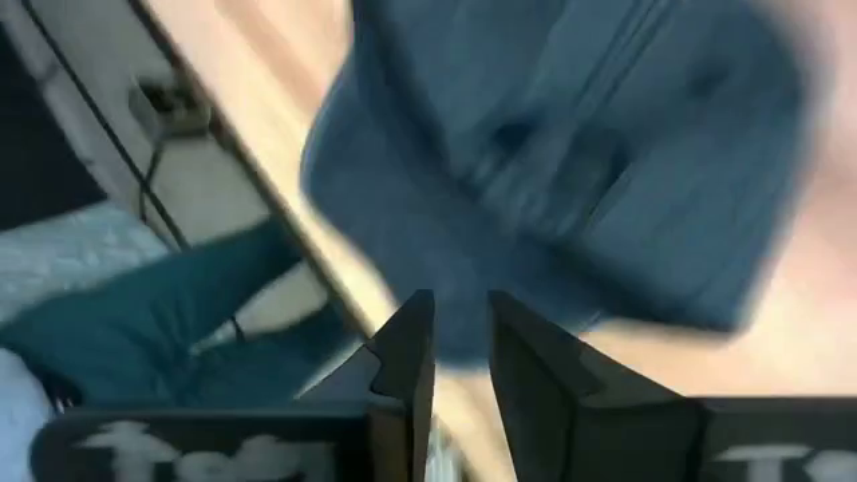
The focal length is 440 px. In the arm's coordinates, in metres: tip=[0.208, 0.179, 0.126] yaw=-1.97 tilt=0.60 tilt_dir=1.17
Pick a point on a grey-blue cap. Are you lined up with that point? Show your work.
Grey-blue cap: at (563, 159)
Spot straight below the gripper: (599, 206)
Offset right in the image ≈ -0.021 m
Offset up in the image ≈ 0.019 m
Image right, in the arm's axes = (cos(yaw), sin(yaw)) = (cos(-1.97), sin(-1.97)) = (-0.389, -0.921)
Image up, in the arm's axes = (-sin(yaw), cos(yaw)) = (0.921, -0.389)
Move = offset right * image right + offset up * image up = -0.021 * (-0.389, -0.921) + 0.019 * (0.921, -0.389) = (0.026, 0.012) m
Goal = tip + move = (0.208, 0.179) + (0.026, 0.012) = (0.234, 0.191) m
Length of the move = sqrt(0.026^2 + 0.012^2) = 0.029 m
Lined up (within 0.02 m)? 0.029 >= 0.02, so no
